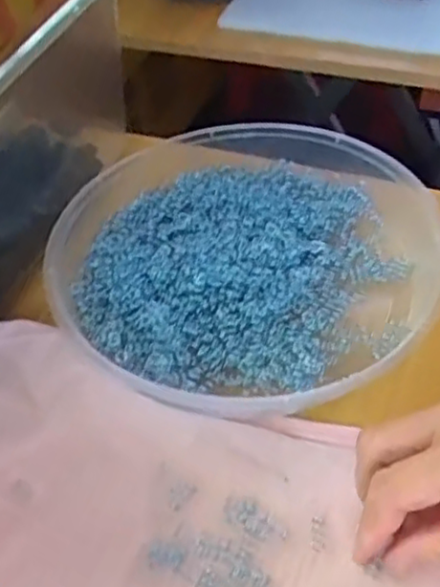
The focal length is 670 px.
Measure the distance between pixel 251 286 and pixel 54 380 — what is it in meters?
0.13

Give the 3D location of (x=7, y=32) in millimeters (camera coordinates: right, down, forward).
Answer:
(-240, -294, 771)

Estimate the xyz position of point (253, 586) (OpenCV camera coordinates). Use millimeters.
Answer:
(15, 135, 302)

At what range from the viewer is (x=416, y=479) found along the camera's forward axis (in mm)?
275

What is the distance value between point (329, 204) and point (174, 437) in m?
0.19

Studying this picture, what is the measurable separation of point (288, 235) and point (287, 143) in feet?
0.28

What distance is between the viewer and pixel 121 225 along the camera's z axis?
17.83 inches

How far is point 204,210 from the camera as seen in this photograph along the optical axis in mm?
443

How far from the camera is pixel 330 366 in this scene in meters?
0.37

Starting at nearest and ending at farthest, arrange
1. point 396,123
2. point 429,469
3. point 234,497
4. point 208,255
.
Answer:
point 429,469 < point 234,497 < point 208,255 < point 396,123

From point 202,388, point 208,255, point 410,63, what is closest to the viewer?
point 202,388

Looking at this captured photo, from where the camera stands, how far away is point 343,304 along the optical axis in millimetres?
400

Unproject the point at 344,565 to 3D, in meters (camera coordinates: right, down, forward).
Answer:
(0.058, 0.127, 0.308)

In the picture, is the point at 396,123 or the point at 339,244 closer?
the point at 339,244

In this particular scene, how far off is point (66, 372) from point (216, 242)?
12.1 cm

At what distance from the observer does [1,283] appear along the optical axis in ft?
1.35

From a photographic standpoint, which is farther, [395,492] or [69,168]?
[69,168]

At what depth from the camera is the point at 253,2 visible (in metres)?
0.80

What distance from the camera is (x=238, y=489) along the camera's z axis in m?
0.33

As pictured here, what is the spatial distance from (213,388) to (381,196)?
0.595ft

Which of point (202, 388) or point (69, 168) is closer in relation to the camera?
point (202, 388)

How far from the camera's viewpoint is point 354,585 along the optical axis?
30.0cm

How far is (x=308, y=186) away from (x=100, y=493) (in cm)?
24.9
